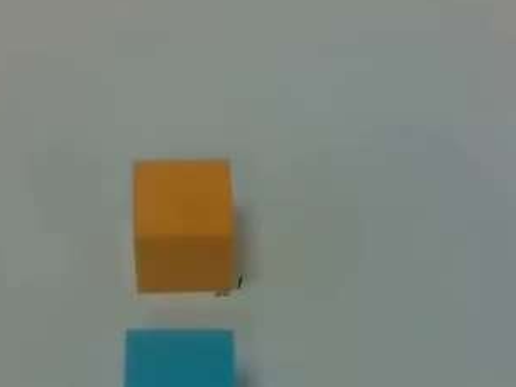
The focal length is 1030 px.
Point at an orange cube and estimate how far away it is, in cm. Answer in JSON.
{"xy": [183, 212], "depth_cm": 41.5}
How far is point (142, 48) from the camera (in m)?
0.53
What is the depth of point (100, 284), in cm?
44.3
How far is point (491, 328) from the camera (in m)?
0.44
